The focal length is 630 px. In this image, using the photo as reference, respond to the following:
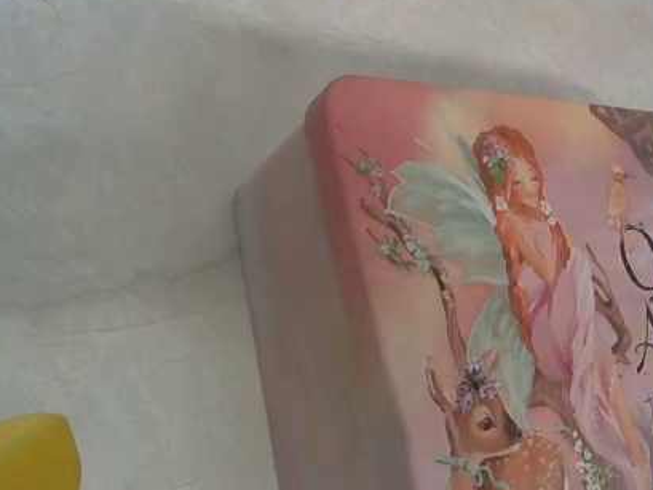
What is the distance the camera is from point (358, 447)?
7.17 inches

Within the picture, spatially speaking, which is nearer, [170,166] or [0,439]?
[0,439]

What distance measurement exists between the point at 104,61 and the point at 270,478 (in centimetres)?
17.1

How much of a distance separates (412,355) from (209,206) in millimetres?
116

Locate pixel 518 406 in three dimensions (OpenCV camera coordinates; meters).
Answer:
(0.057, 0.048, 0.185)

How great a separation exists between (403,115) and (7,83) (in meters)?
0.143

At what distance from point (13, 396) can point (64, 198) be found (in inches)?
2.67

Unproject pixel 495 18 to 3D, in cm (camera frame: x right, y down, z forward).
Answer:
(10.9, -14.6, 38.7)

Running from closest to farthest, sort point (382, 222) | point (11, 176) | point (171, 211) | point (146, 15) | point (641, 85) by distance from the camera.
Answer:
point (382, 222) < point (11, 176) < point (171, 211) < point (146, 15) < point (641, 85)

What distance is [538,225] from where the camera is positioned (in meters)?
0.215

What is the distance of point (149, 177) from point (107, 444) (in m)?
0.096

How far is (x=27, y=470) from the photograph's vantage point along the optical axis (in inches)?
3.45

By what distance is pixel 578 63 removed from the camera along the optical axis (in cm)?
41.9

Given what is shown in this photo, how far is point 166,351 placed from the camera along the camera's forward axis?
22.9 cm

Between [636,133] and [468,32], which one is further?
[468,32]

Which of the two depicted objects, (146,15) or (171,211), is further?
(146,15)

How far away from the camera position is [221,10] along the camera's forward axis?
0.286 metres

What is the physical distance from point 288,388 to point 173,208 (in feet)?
0.269

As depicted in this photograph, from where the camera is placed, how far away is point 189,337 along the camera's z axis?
23.4 cm

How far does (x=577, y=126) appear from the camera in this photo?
9.70 inches

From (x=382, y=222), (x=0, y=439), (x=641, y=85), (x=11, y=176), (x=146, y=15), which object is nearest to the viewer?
(x=0, y=439)

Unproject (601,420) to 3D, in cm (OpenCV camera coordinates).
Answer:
(9.0, 5.8, 20.1)

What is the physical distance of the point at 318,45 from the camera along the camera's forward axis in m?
0.308
